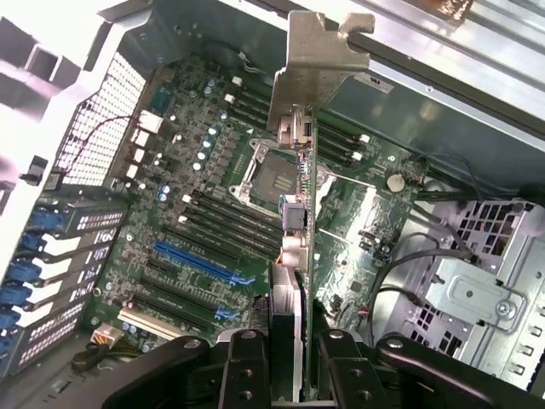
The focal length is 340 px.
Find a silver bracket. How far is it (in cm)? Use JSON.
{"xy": [466, 293], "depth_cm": 29.6}
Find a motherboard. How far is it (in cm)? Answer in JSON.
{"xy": [199, 239], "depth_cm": 36.6}
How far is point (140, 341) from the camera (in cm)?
36.9
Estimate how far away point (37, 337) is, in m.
0.284
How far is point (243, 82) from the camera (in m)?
0.356
